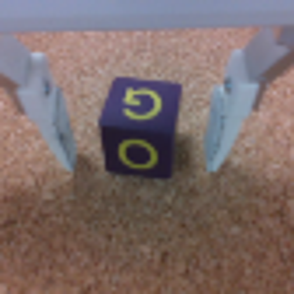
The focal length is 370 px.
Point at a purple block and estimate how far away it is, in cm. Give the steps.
Location: (141, 127)
Endpoints: (132, 171), (144, 81)
Apparent size = √((144 - 132)² + (171 - 81)²) = 91 px
True size ≈ 4.4 cm
Distance from the camera = focal length × true size / apparent size = 370 × 4.4 / 91 = 17.9 cm
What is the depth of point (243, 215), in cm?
17.4
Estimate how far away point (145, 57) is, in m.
0.253
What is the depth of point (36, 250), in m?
0.163
